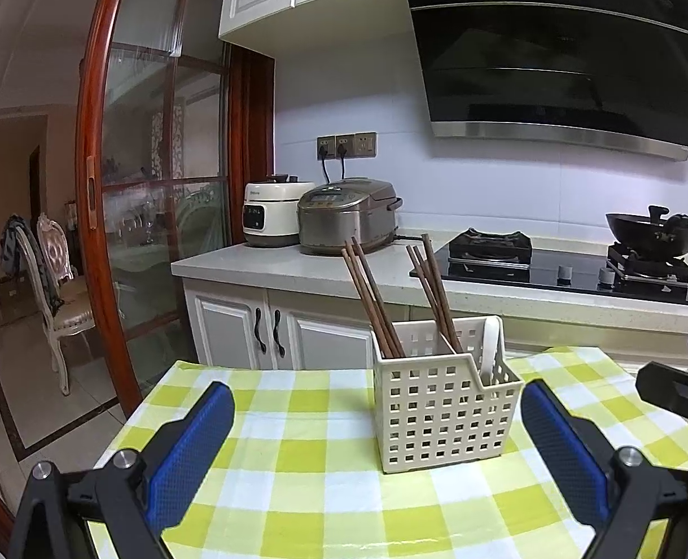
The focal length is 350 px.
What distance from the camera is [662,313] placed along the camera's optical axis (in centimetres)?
44.9

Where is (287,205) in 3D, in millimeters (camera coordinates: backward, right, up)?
(-1155, -193, 248)

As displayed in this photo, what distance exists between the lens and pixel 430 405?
311 mm

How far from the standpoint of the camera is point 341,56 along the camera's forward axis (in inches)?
48.19

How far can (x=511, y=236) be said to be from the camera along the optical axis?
88.2cm

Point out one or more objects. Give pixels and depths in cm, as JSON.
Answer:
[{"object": "wooden sliding door", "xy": [97, 187], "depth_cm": 86.9}, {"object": "black wok", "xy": [653, 235], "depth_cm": 57.5}, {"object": "white spoon", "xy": [493, 345], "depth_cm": 35.7}, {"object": "gas hob", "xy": [566, 271], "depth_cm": 63.2}, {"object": "white perforated utensil basket", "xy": [445, 413], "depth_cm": 31.1}, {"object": "range hood", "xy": [555, 46], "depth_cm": 68.0}]

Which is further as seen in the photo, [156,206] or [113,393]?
[113,393]

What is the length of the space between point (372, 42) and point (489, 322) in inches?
49.80

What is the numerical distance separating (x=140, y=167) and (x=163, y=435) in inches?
49.44

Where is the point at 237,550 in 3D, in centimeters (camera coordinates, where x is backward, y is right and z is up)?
(-23.7, -10.5, -24.5)

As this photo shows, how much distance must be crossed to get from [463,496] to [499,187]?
3.444 feet

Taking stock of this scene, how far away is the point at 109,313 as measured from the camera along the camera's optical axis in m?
0.953

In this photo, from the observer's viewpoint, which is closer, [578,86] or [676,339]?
[676,339]

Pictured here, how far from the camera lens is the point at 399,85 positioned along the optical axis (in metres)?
1.153

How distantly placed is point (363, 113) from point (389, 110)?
4.25 inches

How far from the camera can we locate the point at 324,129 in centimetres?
134.2

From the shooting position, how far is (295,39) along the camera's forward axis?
45.56 inches
